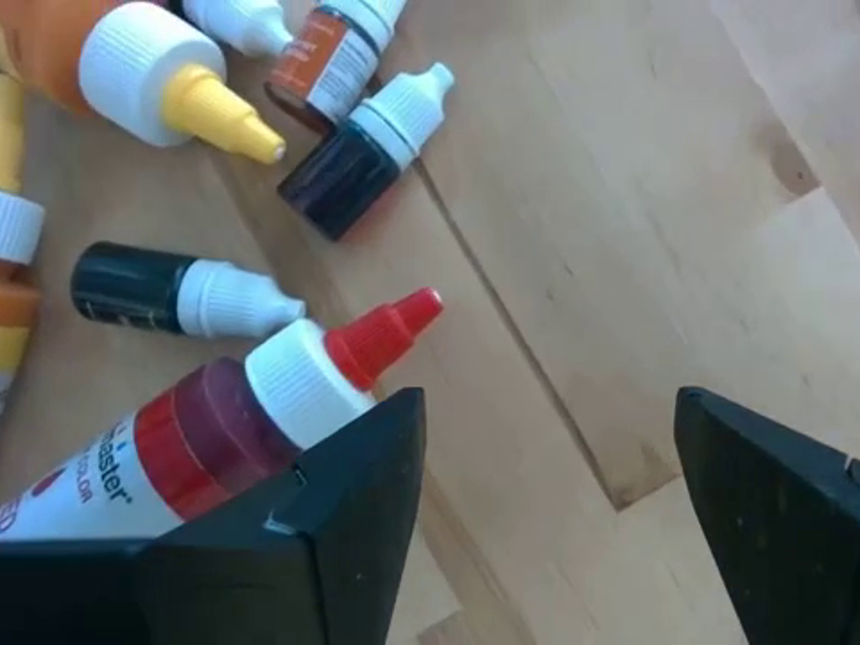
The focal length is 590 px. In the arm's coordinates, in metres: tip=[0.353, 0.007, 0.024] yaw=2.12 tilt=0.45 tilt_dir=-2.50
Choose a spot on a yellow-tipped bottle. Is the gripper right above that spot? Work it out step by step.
Yellow-tipped bottle: at (149, 74)
Spot straight below the gripper: (558, 409)
Gap right in the image ≈ -0.086 m
Gap up in the image ≈ 0.070 m
Image right, in the arm's axes = (cos(yaw), sin(yaw)) = (cos(2.12), sin(2.12)) = (-0.522, 0.853)
Image up, in the arm's axes = (-sin(yaw), cos(yaw)) = (-0.853, -0.522)
Move = gap right × image right + gap up × image up = -0.086 × (-0.522, 0.853) + 0.070 × (-0.853, -0.522) = (-0.015, -0.110) m
New position = tip + move = (0.353, 0.007) + (-0.015, -0.110) = (0.338, -0.103) m
Distance to move = √((-0.015)² + (-0.110)²) = 0.111 m
Lined up (within 0.02 m)? 0.111 ≥ 0.02, so no
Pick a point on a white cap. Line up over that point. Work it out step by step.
White cap: at (309, 400)
Spot straight below the gripper: (558, 409)
Gap right in the image ≈ -0.050 m
Gap up in the image ≈ 0.003 m
Image right, in the arm's axes = (cos(yaw), sin(yaw)) = (cos(2.12), sin(2.12)) = (-0.522, 0.853)
Image up, in the arm's axes = (-sin(yaw), cos(yaw)) = (-0.853, -0.522)
Move = gap right × image right + gap up × image up = -0.050 × (-0.522, 0.853) + 0.003 × (-0.853, -0.522) = (0.024, -0.044) m
New position = tip + move = (0.353, 0.007) + (0.024, -0.044) = (0.377, -0.037) m
Distance to move = √(0.024² + (-0.044)²) = 0.050 m
Lined up before moving (within 0.02 m)? 0.050 ≥ 0.02, so no
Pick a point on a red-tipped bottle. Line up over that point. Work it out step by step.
Red-tipped bottle: at (246, 412)
Spot straight below the gripper: (558, 409)
Gap right in the image ≈ -0.061 m
Gap up in the image ≈ 0.001 m
Image right, in the arm's axes = (cos(yaw), sin(yaw)) = (cos(2.12), sin(2.12)) = (-0.522, 0.853)
Image up, in the arm's axes = (-sin(yaw), cos(yaw)) = (-0.853, -0.522)
Move = gap right × image right + gap up × image up = -0.061 × (-0.522, 0.853) + 0.001 × (-0.853, -0.522) = (0.031, -0.053) m
New position = tip + move = (0.353, 0.007) + (0.031, -0.053) = (0.384, -0.046) m
Distance to move = √(0.031² + (-0.053)²) = 0.061 m
Lined up before moving (within 0.02 m)? 0.061 ≥ 0.02, so no
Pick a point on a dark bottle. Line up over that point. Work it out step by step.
Dark bottle: at (334, 187)
Spot straight below the gripper: (558, 409)
Gap right in the image ≈ -0.050 m
Gap up in the image ≈ 0.051 m
Image right, in the arm's axes = (cos(yaw), sin(yaw)) = (cos(2.12), sin(2.12)) = (-0.522, 0.853)
Image up, in the arm's axes = (-sin(yaw), cos(yaw)) = (-0.853, -0.522)
Move = gap right × image right + gap up × image up = -0.050 × (-0.522, 0.853) + 0.051 × (-0.853, -0.522) = (-0.017, -0.069) m
New position = tip + move = (0.353, 0.007) + (-0.017, -0.069) = (0.336, -0.062) m
Distance to move = √((-0.017)² + (-0.069)²) = 0.071 m
Lined up before moving (within 0.02 m)? 0.071 ≥ 0.02, so no
